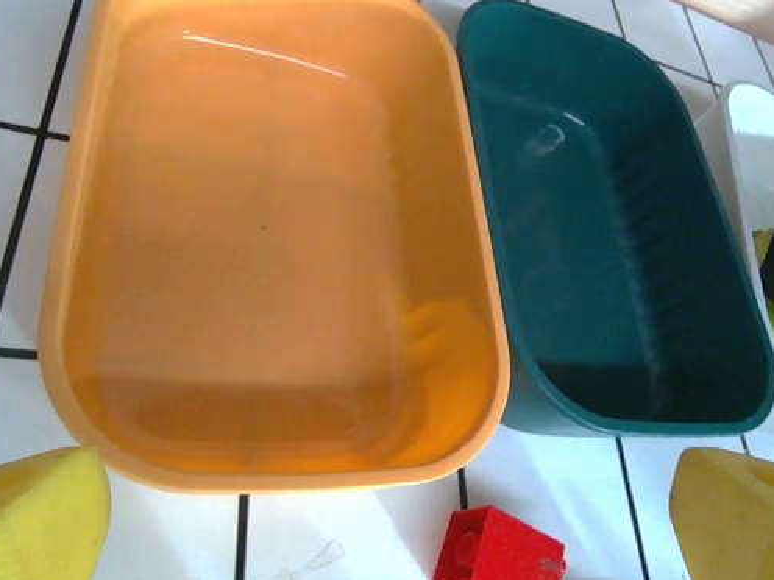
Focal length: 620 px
Which of the image's two halves, right or left, should you print if you want the teal tub seen at (637, 334) in the print? -> right
If someone looks at this photo as it is, which side, right or left, should they search for the teal tub seen at (637, 334)? -> right
